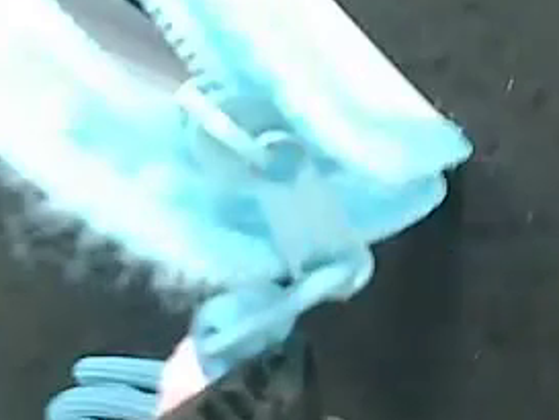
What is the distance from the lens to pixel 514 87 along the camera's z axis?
0.883ft

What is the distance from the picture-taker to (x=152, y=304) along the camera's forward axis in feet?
0.815

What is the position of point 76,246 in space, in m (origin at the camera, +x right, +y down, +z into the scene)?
(-0.053, 0.010, 0.256)

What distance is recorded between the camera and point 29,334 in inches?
9.70

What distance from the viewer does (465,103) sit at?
26.8 centimetres

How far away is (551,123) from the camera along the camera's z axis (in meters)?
0.263

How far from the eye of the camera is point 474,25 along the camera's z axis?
0.280 metres

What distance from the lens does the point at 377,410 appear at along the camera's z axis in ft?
0.759

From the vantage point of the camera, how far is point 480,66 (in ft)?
0.894

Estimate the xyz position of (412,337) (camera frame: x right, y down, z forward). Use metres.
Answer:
(0.035, 0.033, 0.239)

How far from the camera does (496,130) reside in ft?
0.864

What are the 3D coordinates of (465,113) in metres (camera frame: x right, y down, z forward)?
(0.054, -0.028, 0.266)
